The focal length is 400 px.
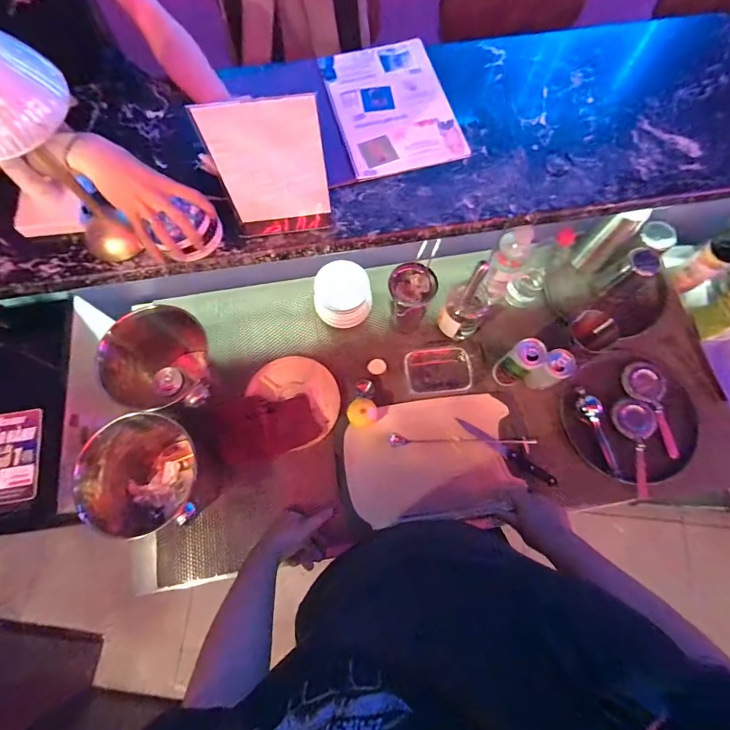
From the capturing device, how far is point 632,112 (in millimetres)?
744

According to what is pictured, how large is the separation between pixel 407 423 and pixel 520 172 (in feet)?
1.669

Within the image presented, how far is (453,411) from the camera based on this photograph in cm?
83.6

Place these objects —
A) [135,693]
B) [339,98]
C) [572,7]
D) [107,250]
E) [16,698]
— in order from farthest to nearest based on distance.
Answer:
[135,693], [16,698], [572,7], [339,98], [107,250]

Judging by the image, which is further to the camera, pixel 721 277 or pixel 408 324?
pixel 721 277

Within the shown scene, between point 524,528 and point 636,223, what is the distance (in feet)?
2.099

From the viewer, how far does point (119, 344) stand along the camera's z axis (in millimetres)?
687

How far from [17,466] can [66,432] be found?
3.09 inches

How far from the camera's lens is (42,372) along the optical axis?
78.6 cm

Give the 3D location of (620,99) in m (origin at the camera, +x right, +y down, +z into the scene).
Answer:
(0.487, -0.507, 0.762)

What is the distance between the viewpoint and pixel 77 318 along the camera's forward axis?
73.6cm

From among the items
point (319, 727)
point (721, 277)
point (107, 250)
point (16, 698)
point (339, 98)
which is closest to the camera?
point (319, 727)

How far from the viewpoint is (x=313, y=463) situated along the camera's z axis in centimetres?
81.9

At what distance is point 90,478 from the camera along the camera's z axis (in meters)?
0.714

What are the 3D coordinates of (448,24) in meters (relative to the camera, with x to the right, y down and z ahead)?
(0.232, -0.947, 1.110)

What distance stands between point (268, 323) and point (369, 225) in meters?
0.382

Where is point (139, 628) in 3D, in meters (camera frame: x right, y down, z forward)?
(-0.828, 0.969, 1.468)

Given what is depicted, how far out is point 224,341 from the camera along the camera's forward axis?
2.981 feet

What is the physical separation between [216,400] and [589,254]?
0.885 meters

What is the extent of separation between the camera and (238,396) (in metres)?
0.799

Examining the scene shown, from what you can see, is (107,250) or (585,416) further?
(585,416)

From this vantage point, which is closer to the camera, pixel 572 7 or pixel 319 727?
pixel 319 727

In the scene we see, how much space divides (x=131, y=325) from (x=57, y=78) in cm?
36.1
